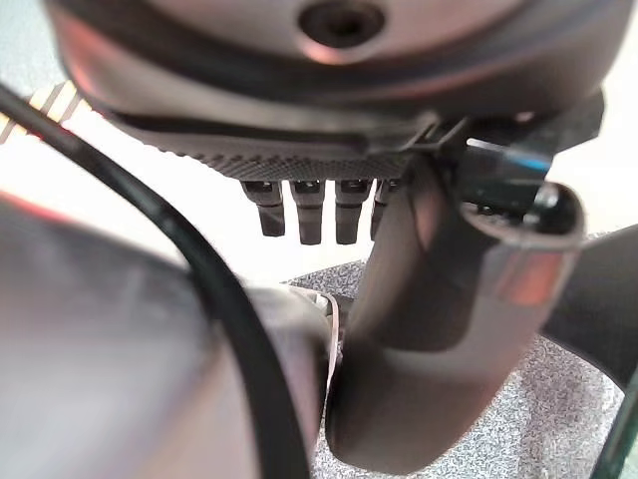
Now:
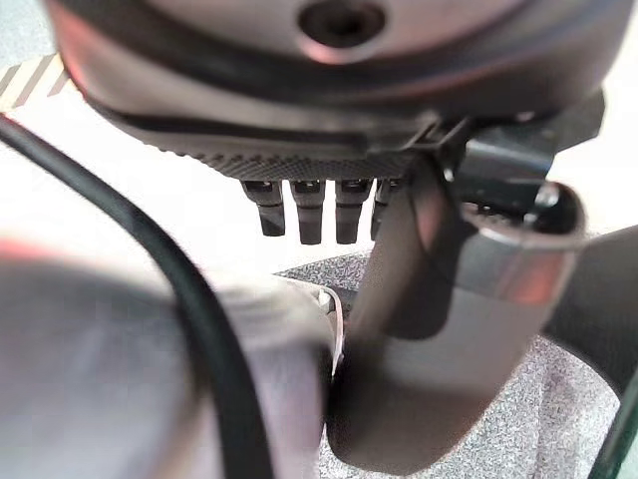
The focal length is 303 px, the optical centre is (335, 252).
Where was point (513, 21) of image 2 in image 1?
on the gripper
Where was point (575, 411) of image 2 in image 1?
[595, 418]
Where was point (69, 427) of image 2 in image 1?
out of view
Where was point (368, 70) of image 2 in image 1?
on the gripper
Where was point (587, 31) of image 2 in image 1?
on the gripper
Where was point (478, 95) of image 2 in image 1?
on the gripper
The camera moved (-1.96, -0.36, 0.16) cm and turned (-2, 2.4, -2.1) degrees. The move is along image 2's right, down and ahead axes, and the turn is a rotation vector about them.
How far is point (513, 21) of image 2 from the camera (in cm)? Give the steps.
In image 1: it moves with the camera, so can't triangulate
Depth ≈ 4.5 cm
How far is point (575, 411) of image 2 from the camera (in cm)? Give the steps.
In image 1: (595, 418)
Lens distortion: small
With the camera's turn undone = (595, 418) rotated by (2, -2.4, 2.1) degrees = (564, 408)
Shift in x = 564 - 575 = -11 px
Pixels from centre = 564 - 335 = 229 px
Depth = (focal length × move right - pixels from centre × move ahead) / shift = (303 × (-1.96) - 229 × 0.16) / (-11) = (-593.88 - 36.64) / (-11) = -630.52 / (-11) = 57.3 cm
